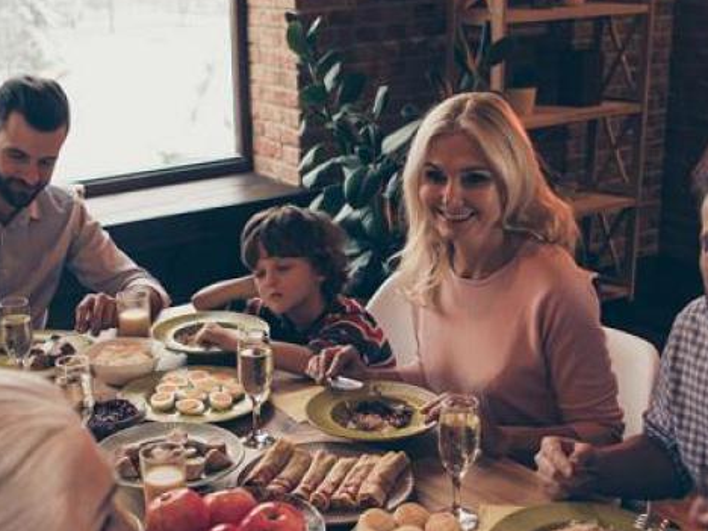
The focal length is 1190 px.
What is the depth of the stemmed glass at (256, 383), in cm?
231.2
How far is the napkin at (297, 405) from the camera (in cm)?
252.3
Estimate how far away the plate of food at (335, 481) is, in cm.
207.6
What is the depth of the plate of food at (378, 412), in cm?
239.5
